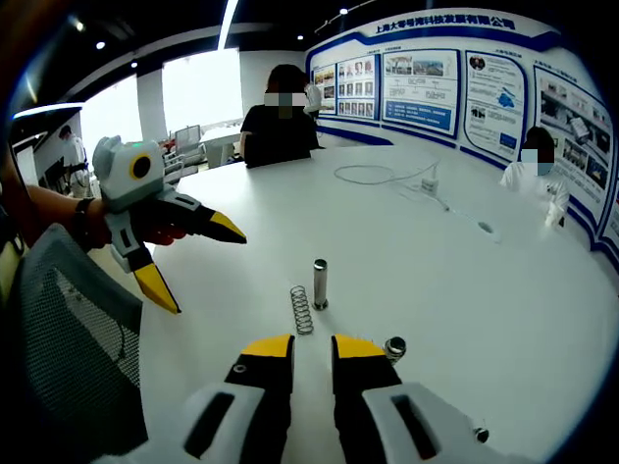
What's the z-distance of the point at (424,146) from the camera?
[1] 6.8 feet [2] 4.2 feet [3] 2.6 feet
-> [1]
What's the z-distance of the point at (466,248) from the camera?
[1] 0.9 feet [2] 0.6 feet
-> [1]
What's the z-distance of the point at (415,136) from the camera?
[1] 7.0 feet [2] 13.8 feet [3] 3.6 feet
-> [1]
